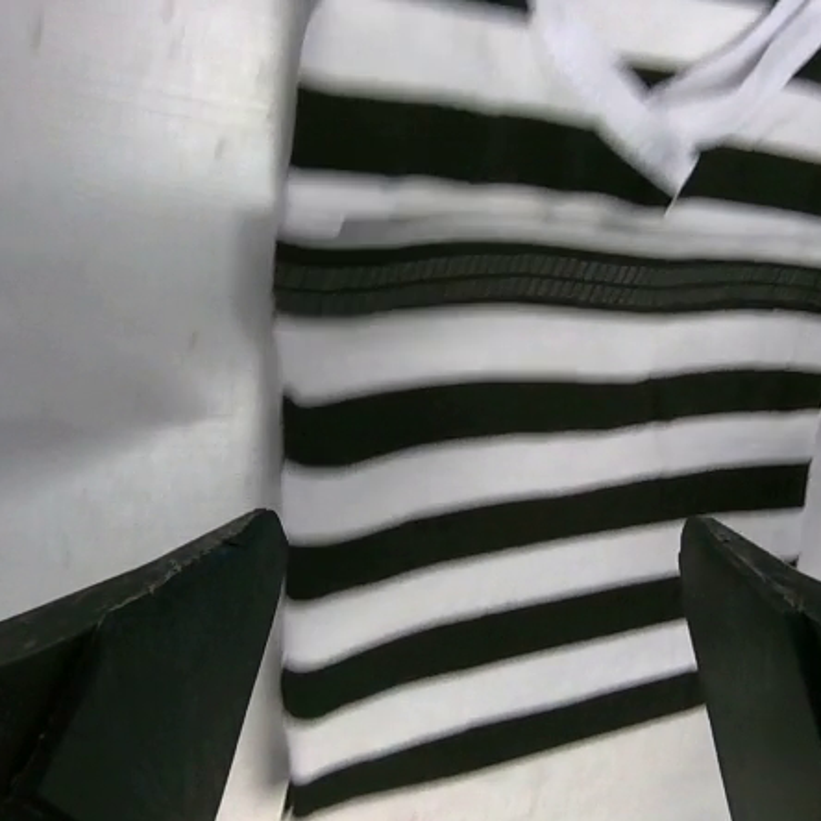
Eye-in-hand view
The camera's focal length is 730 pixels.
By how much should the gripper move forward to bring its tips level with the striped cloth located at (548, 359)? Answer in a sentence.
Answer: Looking down the gripper's axis, the fingertips are behind the striped cloth located at (548, 359) by 0.078 meters.
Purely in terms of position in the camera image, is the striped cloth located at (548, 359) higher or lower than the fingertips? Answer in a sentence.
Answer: The striped cloth located at (548, 359) is higher in the camera image.
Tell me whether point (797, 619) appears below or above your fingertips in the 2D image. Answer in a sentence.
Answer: Point (797, 619) appears below the fingertips in the 2D image.
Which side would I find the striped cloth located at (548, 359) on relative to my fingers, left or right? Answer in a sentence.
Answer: Relative to the gripper, the striped cloth located at (548, 359) is on the right.
